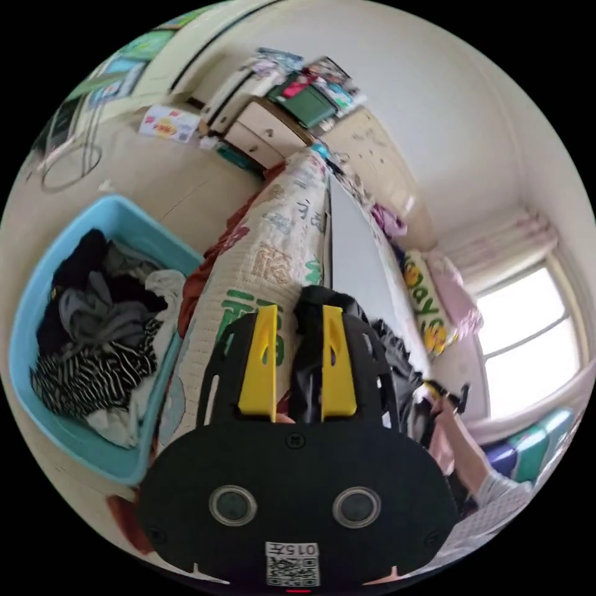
| the spot at [374, 234] depth (from camera) | 109.5 centimeters |
| less depth (the spot at [221, 303] vs the spot at [177, 424]) | the spot at [177, 424] |
| the spot at [374, 234] ↔ the spot at [249, 359] distance | 125.6 centimeters |
| distance from camera to the spot at [434, 299] | 117.7 centimeters |
| real distance the spot at [424, 221] to the spot at [434, 299] | 118.1 centimeters |
| nearer to lens (the spot at [424, 221] / the spot at [257, 215]) | the spot at [257, 215] |
| the spot at [249, 359] depth | 8.1 centimeters |
